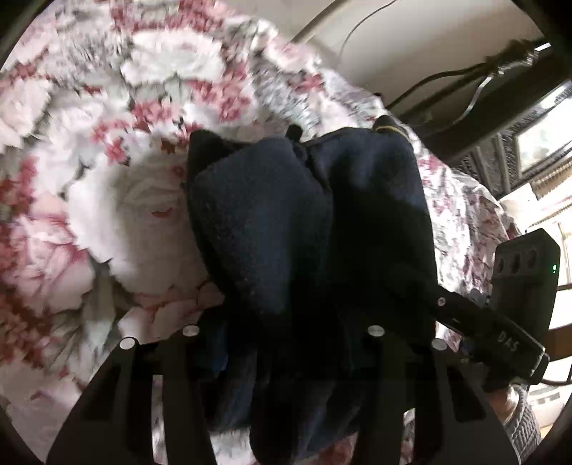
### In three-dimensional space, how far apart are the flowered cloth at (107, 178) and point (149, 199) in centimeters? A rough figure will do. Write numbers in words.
Four centimetres

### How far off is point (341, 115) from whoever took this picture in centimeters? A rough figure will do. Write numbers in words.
Twenty-four centimetres

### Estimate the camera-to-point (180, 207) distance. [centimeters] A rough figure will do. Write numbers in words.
Thirteen centimetres

